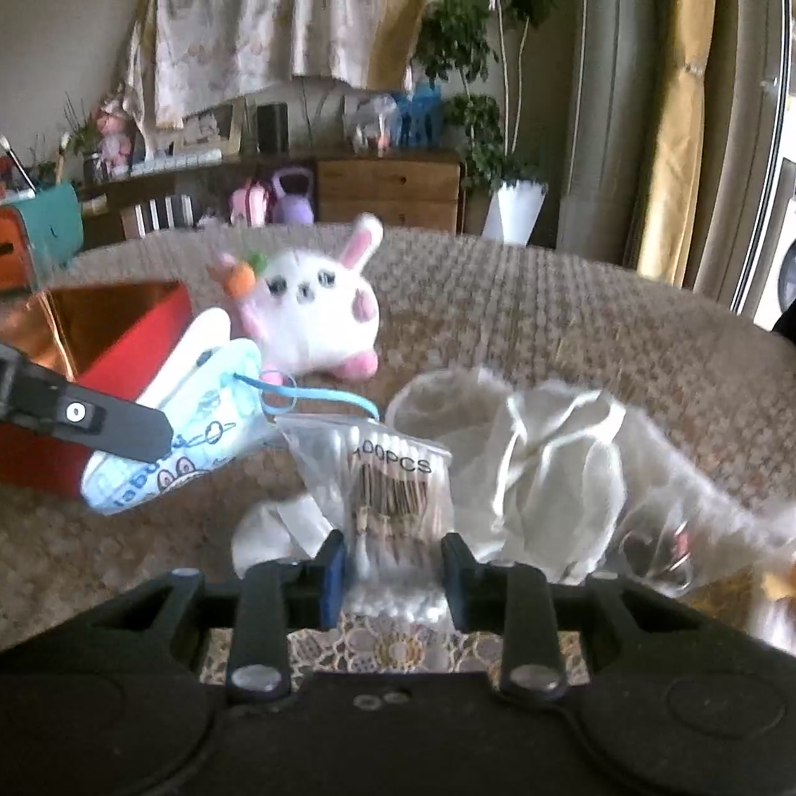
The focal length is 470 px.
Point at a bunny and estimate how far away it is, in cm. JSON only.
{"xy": [307, 310], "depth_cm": 29.5}
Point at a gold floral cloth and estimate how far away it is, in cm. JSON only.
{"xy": [12, 559], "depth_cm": 20.1}
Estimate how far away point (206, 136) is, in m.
1.626
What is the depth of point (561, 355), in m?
0.384
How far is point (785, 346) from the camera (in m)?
0.453
